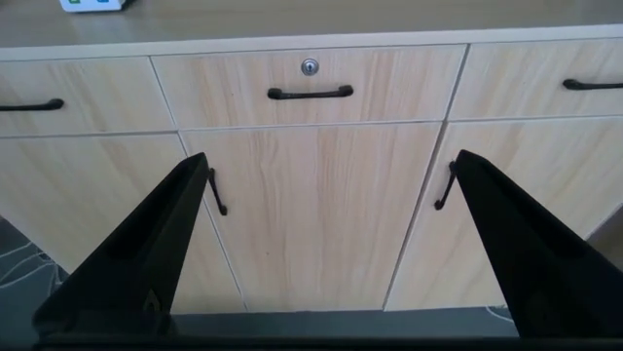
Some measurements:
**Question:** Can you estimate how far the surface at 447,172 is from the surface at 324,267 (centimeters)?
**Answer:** It comes to 46.1 cm.

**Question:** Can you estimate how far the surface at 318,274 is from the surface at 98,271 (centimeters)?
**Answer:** It comes to 94.9 cm.

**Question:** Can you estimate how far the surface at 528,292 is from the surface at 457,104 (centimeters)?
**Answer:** It comes to 52.4 cm.

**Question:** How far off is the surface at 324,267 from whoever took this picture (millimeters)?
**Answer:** Its depth is about 946 mm.

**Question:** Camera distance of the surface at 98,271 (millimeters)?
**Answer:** I'd say 70 mm.

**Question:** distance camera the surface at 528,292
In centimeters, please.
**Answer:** The camera is 8.3 cm from the surface at 528,292.

